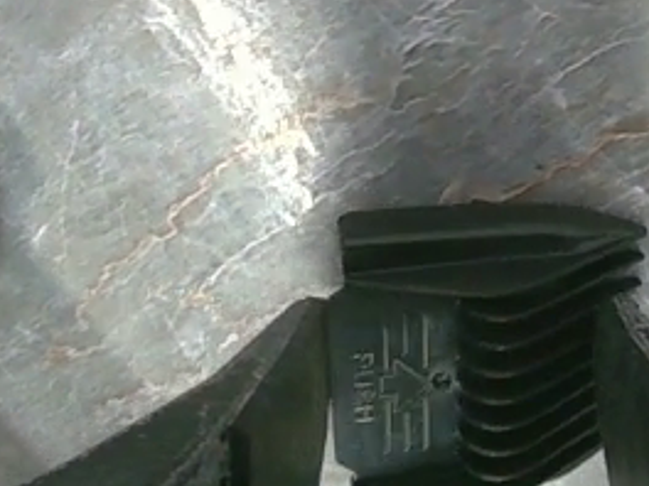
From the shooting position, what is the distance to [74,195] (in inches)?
6.43

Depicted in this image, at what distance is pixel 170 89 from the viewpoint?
152mm

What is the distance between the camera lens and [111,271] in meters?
0.169

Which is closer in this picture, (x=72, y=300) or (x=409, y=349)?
(x=409, y=349)

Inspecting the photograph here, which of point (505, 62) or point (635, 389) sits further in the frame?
point (505, 62)

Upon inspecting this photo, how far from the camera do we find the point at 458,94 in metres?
0.144

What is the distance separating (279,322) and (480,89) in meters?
0.046

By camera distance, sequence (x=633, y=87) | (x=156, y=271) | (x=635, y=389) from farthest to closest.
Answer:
(x=156, y=271)
(x=633, y=87)
(x=635, y=389)

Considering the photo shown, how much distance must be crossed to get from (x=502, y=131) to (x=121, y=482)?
0.273 ft

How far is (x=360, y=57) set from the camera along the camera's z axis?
0.473 ft

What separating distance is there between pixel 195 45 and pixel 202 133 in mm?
14

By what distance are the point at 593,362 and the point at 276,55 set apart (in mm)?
69

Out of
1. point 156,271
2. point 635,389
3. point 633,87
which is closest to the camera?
point 635,389

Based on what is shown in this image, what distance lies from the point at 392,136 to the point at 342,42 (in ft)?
0.054

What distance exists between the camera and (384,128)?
0.149 meters

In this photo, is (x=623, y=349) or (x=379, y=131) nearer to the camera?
(x=623, y=349)

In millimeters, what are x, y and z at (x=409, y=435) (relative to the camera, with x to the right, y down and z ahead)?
(14, 31, 158)

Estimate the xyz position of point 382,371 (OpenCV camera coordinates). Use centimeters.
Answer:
(0.9, 2.0, 15.4)

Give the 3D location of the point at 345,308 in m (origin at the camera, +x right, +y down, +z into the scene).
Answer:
(0.004, 0.010, 0.151)

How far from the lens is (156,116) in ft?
0.507

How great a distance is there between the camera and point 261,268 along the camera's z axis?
0.537ft

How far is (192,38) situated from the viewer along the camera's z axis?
14.8 cm

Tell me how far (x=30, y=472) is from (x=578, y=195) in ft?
0.378
